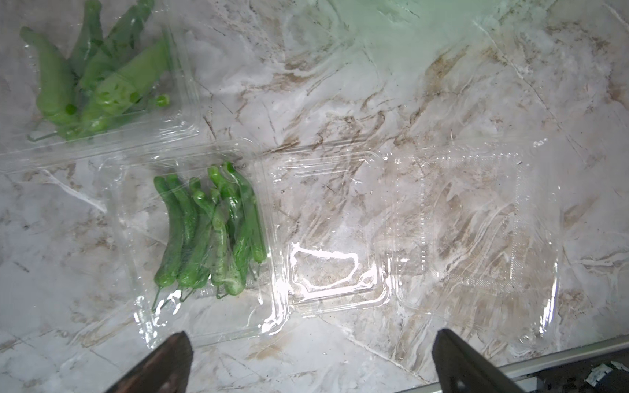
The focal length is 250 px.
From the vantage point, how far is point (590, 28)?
29.0 centimetres

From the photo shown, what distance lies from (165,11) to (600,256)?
0.595m

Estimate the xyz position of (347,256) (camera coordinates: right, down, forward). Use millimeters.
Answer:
(40, 68, 296)

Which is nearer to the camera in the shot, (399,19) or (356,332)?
(399,19)

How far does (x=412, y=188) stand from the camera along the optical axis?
293 millimetres

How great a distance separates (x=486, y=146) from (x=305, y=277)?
0.261 m

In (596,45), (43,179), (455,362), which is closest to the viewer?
(455,362)

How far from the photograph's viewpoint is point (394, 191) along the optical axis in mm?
291

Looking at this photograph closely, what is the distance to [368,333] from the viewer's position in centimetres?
31.3

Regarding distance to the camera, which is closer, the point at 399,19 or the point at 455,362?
the point at 455,362

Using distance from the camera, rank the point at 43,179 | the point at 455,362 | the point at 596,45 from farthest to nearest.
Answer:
the point at 596,45 → the point at 43,179 → the point at 455,362

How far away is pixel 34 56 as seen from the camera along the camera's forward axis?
9.15 inches

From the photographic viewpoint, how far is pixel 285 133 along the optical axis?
0.269 m

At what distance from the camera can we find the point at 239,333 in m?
0.294

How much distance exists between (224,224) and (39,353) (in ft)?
0.862

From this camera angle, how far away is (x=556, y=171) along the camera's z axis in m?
0.311

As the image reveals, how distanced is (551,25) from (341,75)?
0.247m

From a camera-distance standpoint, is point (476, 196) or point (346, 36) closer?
point (346, 36)

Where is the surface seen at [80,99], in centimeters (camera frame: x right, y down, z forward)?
(-19.1, -7.4, 20.2)

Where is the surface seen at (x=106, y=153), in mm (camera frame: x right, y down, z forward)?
(-212, -41, 251)

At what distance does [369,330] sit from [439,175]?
201mm

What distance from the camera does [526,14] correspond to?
280 mm

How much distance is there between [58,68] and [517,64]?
1.485 ft
